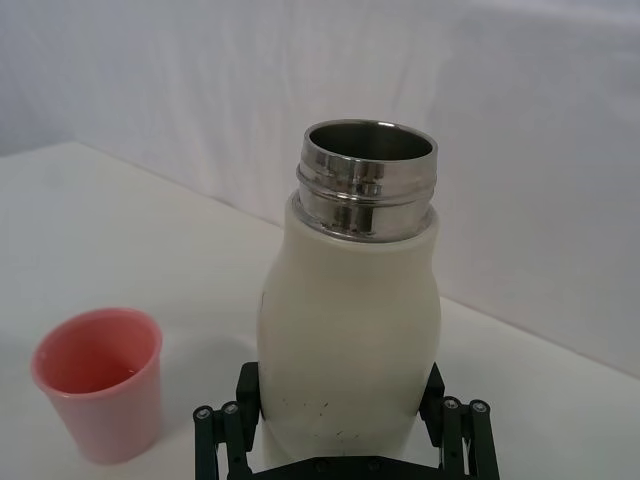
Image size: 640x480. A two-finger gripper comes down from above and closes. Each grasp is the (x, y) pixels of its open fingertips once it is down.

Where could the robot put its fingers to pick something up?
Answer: [[20, 409], [180, 352]]

